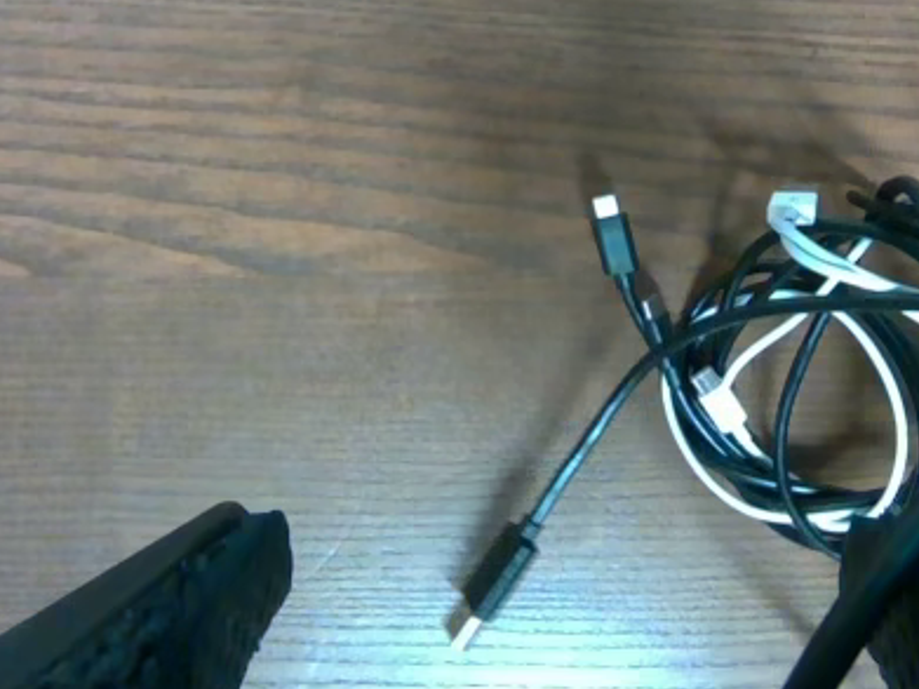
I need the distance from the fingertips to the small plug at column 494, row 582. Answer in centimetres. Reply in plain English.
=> I estimate 18.0 cm.
